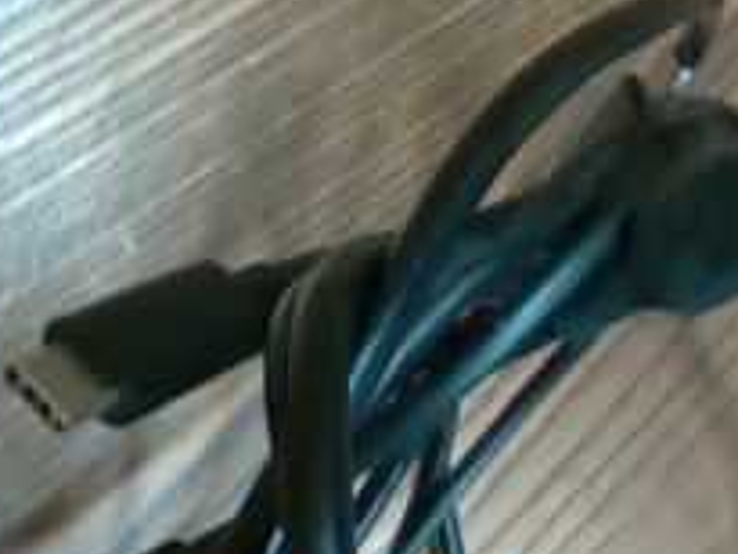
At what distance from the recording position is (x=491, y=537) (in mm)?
253

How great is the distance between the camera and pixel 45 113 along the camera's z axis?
20.8cm

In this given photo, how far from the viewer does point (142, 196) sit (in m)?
0.217

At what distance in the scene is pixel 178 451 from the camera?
0.222 metres

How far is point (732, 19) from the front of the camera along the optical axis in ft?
0.911

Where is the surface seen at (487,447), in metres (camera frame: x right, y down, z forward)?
(0.025, 0.036, 0.249)

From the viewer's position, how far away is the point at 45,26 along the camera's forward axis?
20.8 centimetres

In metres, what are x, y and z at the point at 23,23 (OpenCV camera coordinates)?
(-0.061, -0.045, 0.206)

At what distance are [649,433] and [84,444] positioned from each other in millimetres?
131

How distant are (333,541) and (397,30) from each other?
0.567 ft

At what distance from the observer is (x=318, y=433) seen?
0.083 m

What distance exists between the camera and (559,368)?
0.257 m

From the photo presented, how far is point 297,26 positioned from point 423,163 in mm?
38

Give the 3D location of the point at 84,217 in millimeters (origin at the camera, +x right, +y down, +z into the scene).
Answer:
(-52, -11, 212)

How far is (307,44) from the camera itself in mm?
231
